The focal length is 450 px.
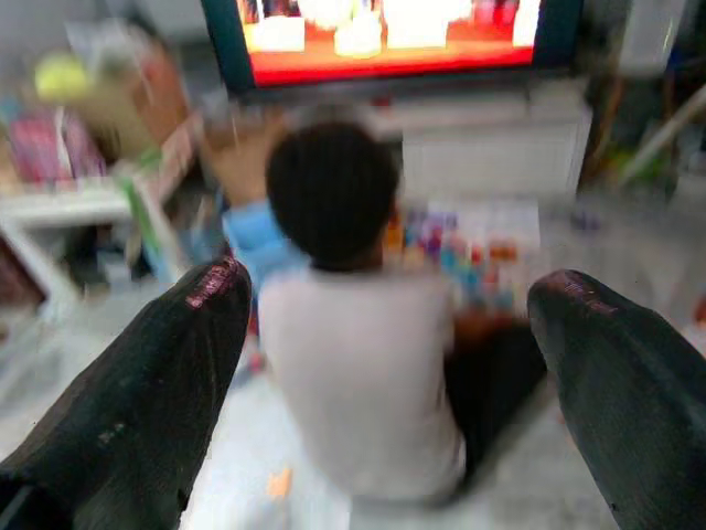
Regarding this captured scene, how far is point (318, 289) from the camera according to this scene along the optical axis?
0.616 m

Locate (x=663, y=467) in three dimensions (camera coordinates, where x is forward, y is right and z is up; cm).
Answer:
(6.5, 4.5, -3.0)

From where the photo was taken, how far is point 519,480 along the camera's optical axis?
82.9cm

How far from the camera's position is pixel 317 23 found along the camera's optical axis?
136.1 cm

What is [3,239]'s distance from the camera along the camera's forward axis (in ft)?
4.128

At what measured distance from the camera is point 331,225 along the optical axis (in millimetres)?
547

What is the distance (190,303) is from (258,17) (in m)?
1.523

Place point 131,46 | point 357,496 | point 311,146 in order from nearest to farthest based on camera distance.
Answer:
1. point 311,146
2. point 357,496
3. point 131,46

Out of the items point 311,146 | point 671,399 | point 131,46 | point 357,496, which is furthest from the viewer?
point 131,46

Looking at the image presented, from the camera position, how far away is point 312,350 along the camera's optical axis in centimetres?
61.8

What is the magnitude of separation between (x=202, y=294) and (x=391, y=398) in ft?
1.865

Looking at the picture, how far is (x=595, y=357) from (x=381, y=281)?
531 millimetres

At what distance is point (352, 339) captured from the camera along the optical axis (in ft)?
1.969

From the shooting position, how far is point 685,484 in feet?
0.204

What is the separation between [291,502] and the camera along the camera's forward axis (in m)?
0.837

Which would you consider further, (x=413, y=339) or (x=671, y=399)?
(x=413, y=339)

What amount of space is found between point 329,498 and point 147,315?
0.877 meters

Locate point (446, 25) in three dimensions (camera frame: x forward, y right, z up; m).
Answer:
(1.322, 0.278, 0.702)

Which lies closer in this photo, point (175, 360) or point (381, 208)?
point (175, 360)

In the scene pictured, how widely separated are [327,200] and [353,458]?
1.364ft

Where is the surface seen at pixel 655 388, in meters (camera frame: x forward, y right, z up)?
(0.065, 0.044, -0.018)

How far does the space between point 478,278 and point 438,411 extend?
59.8 centimetres

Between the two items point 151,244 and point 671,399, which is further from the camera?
point 151,244
